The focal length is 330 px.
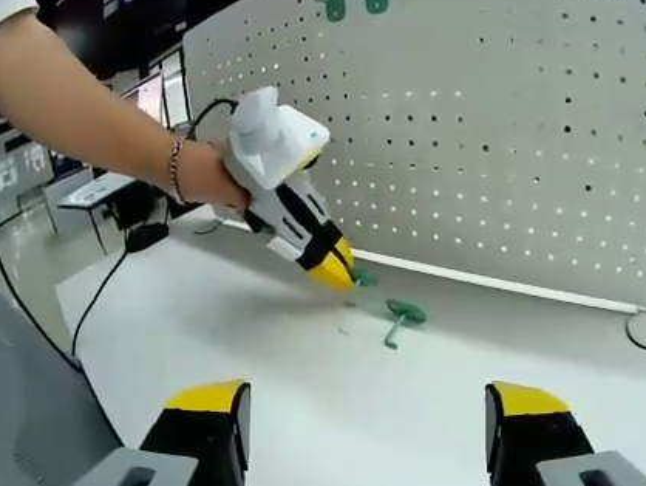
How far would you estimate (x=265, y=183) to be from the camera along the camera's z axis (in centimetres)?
26.0

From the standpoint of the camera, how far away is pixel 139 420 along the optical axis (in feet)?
0.748

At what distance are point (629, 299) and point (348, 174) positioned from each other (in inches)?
14.06

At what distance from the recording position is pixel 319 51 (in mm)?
332

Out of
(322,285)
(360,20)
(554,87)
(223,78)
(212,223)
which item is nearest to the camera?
(554,87)

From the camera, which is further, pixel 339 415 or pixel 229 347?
pixel 229 347

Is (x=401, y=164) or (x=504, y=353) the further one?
(x=401, y=164)

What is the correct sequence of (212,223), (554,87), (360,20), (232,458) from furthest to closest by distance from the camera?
1. (212,223)
2. (360,20)
3. (554,87)
4. (232,458)

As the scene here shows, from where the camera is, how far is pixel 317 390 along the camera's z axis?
0.817 feet

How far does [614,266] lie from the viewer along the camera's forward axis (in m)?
0.225

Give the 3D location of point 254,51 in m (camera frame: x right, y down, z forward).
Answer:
(-0.102, -0.260, 0.389)

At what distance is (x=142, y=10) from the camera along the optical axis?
21.76 inches

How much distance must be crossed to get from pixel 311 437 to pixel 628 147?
350mm

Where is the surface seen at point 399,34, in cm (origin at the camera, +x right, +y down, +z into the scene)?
(7.0, -20.5, 26.8)

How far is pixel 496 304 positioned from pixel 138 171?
37.6 centimetres

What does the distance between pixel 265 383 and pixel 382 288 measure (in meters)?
0.169

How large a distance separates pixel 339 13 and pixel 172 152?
0.227 meters

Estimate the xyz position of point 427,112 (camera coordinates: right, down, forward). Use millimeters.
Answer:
(100, -128, 290)

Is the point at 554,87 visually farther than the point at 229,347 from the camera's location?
No

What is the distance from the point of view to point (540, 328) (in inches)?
9.95

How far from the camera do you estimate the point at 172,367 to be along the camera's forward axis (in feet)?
0.945

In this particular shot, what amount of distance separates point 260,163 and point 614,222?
322 mm

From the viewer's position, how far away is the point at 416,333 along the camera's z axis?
0.289 metres
